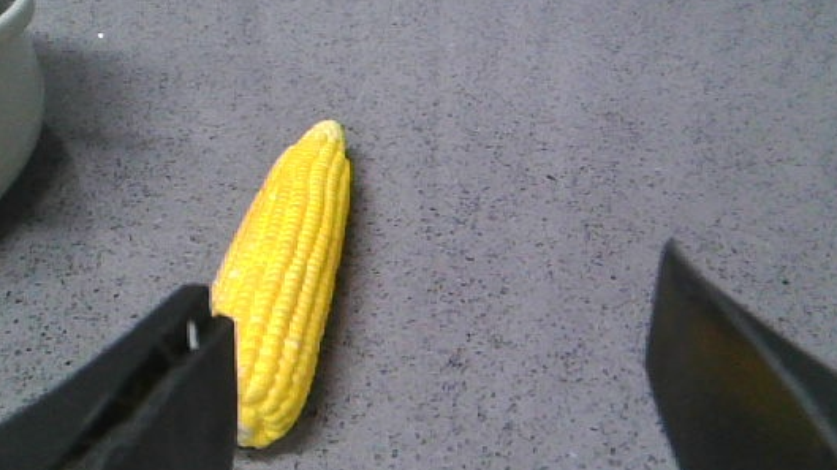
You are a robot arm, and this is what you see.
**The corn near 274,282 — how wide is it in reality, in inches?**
It's about 1.9 inches across.

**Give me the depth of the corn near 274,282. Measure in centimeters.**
It's about 31.5 centimeters away.

